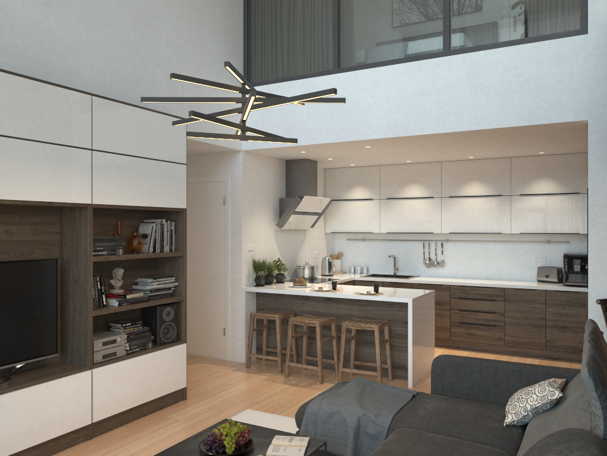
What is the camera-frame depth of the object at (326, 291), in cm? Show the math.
Opposite edges: (311, 289), (340, 291)
True span across the view ≈ 31.5 cm
Span in pixels = √((340 - 311)² + (291 - 289)²) = 29 px
Focal length ≈ 530 px
Depth = focal length × true span / span in pixels = 530 × 31.5 / 29 = 575.7 cm
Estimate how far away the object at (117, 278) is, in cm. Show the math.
Opposite edges: (116, 267), (116, 293)
True span across the view ≈ 21.5 cm
Span in pixels = 293 - 267 = 26 px
Depth = focal length × true span / span in pixels = 530 × 21.5 / 26 = 438.3 cm
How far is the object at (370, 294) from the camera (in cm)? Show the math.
Opposite edges: (354, 293), (383, 294)
True span across the view ≈ 30.0 cm
Span in pixels = √((383 - 354)² + (294 - 293)²) = 29 px
Depth = focal length × true span / span in pixels = 530 × 30.0 / 29 = 548.3 cm
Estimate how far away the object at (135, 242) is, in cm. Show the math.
Opposite edges: (135, 231), (135, 253)
True span across the view ≈ 17.5 cm
Span in pixels = 253 - 231 = 22 px
Depth = focal length × true span / span in pixels = 530 × 17.5 / 22 = 421.6 cm
